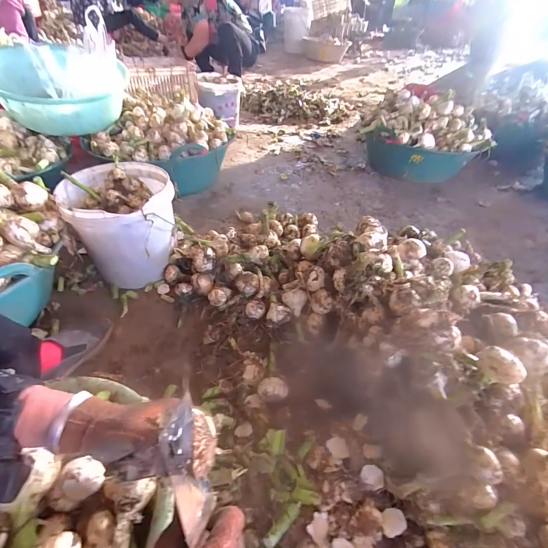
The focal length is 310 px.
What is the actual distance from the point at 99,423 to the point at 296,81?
2819 mm

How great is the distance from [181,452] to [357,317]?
41.2 centimetres

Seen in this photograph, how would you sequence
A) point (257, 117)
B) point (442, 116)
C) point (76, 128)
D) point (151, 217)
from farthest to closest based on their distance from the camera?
1. point (257, 117)
2. point (442, 116)
3. point (76, 128)
4. point (151, 217)

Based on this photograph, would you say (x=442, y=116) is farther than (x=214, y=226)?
Yes

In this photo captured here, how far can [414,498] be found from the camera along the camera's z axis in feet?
1.378

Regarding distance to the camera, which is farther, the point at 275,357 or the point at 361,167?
the point at 361,167

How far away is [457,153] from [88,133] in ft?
4.348

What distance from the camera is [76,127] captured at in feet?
3.115

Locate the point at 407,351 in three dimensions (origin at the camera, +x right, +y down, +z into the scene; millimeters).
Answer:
(202, 118, 467)

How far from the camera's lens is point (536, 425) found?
1.443 feet

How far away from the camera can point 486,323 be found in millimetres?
606

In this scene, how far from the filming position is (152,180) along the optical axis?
0.819 metres

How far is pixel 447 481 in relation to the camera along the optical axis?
0.393 m

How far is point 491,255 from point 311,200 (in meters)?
0.618

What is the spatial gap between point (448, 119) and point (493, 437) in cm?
123.9

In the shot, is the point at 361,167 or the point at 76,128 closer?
the point at 76,128

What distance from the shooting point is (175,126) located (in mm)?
1028

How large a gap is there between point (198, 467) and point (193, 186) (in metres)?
1.039

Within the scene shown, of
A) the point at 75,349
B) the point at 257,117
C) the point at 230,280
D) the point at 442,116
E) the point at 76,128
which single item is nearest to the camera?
the point at 75,349

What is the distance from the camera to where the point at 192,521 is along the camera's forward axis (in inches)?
10.34

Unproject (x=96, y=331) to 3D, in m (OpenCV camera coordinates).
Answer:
(-0.376, 0.123, 0.654)

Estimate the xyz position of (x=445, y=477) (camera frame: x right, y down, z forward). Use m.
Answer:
(0.221, 0.262, 0.396)

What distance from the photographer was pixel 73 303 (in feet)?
2.469
